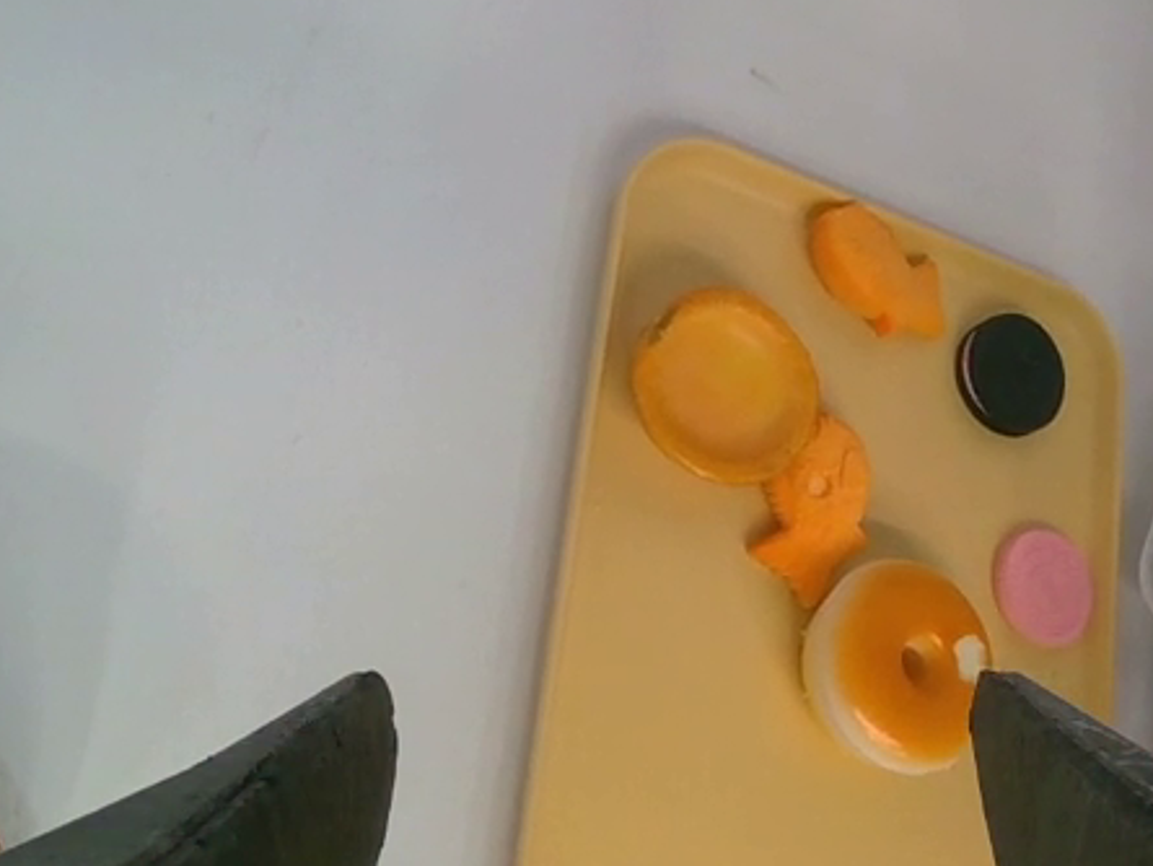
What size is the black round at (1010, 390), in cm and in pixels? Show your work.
Actual size ≈ 4.8 cm
Endpoints: (1010, 315), (1010, 436)
Size in pixels = 436 - 315 = 121 px
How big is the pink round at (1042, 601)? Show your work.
Actual size ≈ 4.5 cm
Endpoints: (1042, 527), (1042, 644)
Size in pixels = 644 - 527 = 117 px
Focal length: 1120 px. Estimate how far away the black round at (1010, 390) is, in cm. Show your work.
Depth = focal length × actual size / size in pixels = 1120 × 4.8 / 121 = 44.4 cm
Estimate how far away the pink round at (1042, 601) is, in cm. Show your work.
Depth = focal length × actual size / size in pixels = 1120 × 4.5 / 117 = 43.1 cm
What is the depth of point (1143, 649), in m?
0.45
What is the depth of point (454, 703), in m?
0.32
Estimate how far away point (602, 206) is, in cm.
36.7
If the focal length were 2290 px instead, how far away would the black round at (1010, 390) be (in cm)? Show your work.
Depth = focal length × actual size / size in pixels = 2290 × 4.8 / 121 = 90.8 cm
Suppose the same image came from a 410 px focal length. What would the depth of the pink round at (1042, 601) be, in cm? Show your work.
Depth = focal length × actual size / size in pixels = 410 × 4.5 / 117 = 15.8 cm
